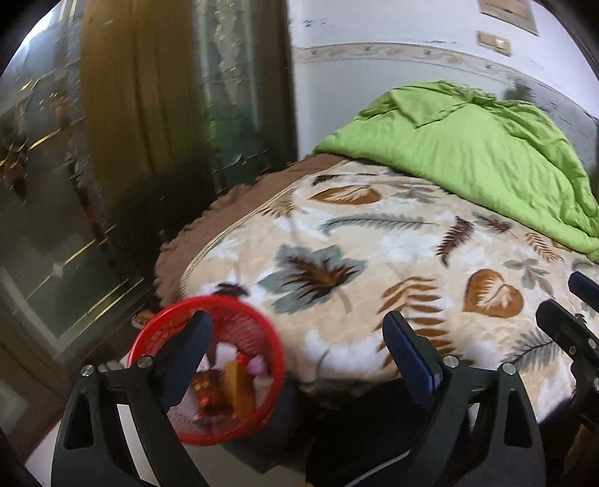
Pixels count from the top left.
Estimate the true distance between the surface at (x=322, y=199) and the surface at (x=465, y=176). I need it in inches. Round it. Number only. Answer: 18
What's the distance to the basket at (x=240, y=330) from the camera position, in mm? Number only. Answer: 319
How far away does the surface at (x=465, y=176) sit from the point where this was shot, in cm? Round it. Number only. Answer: 54
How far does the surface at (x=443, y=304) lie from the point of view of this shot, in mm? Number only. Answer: 262
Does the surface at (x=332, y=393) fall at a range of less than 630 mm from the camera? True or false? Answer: true
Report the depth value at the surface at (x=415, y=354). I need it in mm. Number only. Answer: 75
